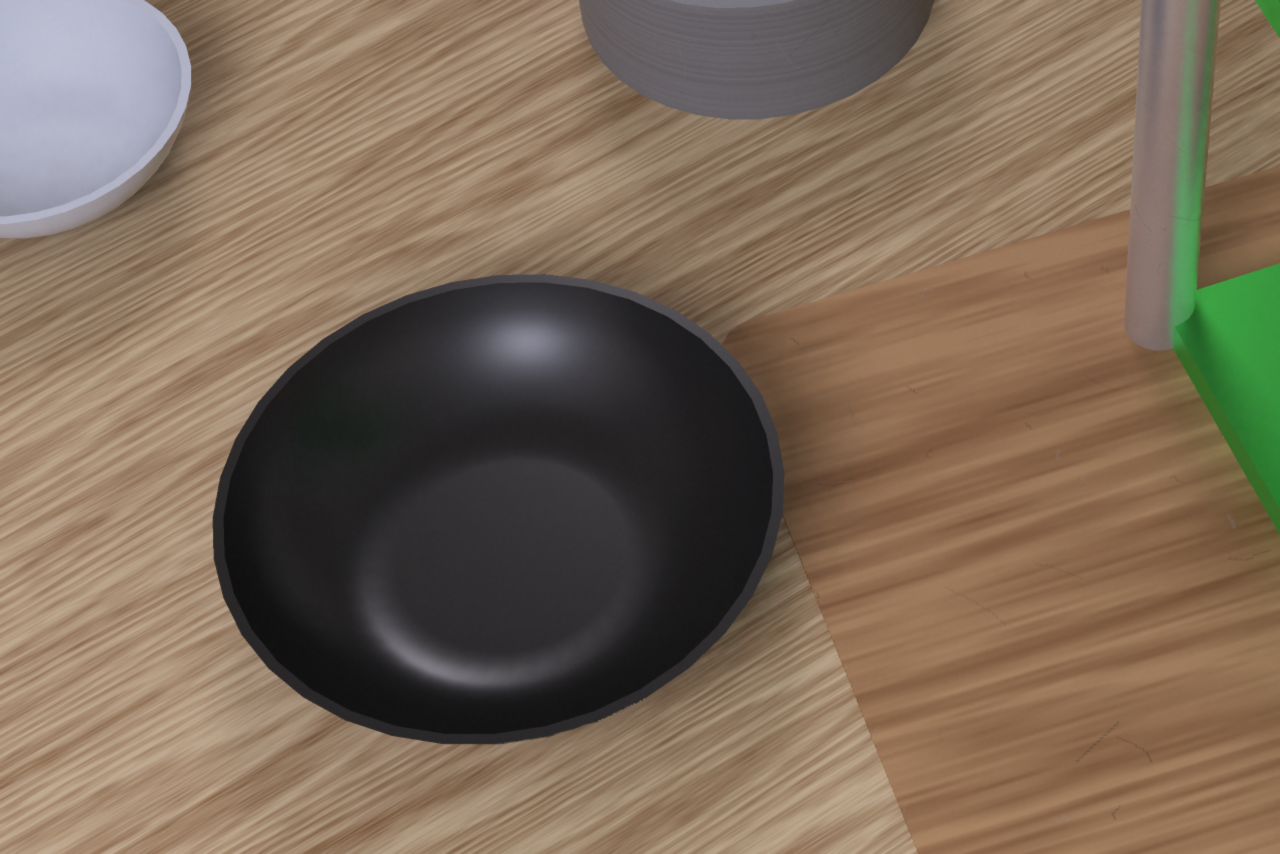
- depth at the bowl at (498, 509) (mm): 795
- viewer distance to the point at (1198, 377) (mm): 794
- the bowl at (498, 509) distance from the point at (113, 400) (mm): 127
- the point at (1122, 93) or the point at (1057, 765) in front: point at (1057, 765)
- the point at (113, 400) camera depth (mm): 838
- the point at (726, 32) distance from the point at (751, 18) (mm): 10
